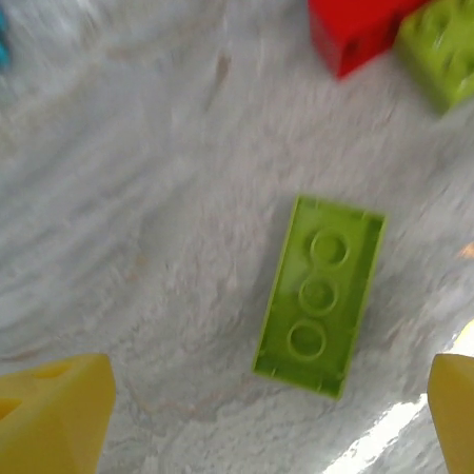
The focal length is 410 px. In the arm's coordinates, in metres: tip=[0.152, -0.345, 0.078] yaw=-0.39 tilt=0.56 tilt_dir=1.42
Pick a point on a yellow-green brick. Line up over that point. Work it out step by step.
Yellow-green brick: at (320, 296)
Spot straight below the gripper: (291, 337)
Error right in the image ≈ 0.010 m
Error up in the image ≈ 0.014 m
Image right, in the arm's axes = (cos(yaw), sin(yaw)) = (cos(-0.39), sin(-0.39)) = (0.925, -0.380)
Image up, in the arm's axes = (-sin(yaw), cos(yaw)) = (0.380, 0.925)
Move = error right × image right + error up × image up = 0.010 × (0.925, -0.380) + 0.014 × (0.380, 0.925) = (0.015, 0.009) m
Target = tip + move = (0.152, -0.345) + (0.015, 0.009) = (0.167, -0.336) m
Length of the move = √(0.015² + 0.009²) = 0.017 m
Lined up to begin with (within 0.02 m)? 0.017 < 0.02, so yes
